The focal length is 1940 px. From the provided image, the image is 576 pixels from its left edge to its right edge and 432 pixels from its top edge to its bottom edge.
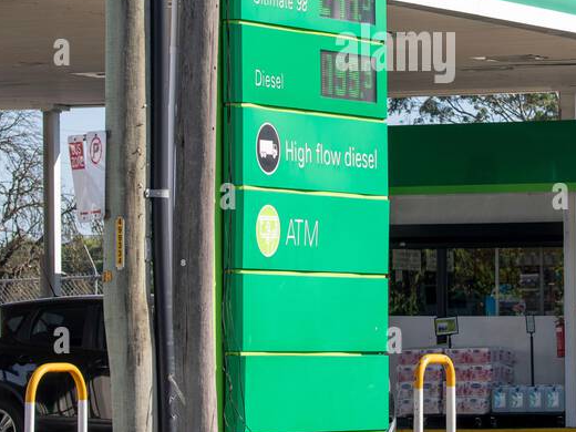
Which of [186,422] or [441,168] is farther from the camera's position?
[441,168]

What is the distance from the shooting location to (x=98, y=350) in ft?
63.4

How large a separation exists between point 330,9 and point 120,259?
328 centimetres

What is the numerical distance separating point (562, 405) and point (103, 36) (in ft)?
24.9

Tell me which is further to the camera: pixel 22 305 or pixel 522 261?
pixel 522 261

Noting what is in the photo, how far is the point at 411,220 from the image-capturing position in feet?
83.9

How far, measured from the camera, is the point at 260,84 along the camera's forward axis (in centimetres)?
1339

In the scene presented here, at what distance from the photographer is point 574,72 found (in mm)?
25915

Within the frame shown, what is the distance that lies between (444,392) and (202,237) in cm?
1394

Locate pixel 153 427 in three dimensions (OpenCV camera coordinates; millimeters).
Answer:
(-817, 1284, 11984)

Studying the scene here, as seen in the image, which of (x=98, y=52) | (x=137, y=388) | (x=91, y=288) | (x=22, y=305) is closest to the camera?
(x=137, y=388)

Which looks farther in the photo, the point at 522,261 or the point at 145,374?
the point at 522,261

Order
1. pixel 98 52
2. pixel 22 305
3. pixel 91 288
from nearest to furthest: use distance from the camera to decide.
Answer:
pixel 22 305
pixel 98 52
pixel 91 288

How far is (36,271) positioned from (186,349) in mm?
36544

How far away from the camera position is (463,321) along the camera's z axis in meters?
25.4

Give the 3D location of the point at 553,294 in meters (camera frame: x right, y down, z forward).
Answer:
(3.45, 1.02, 25.15)

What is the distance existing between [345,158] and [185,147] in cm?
219

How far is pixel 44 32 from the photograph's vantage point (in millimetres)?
21931

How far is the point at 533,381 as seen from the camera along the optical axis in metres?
25.3

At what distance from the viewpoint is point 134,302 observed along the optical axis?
11.6 metres

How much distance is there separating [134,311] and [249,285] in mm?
1776

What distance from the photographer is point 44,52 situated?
23.9 meters

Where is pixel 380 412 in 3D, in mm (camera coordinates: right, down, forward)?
(681, 1442, 14324)
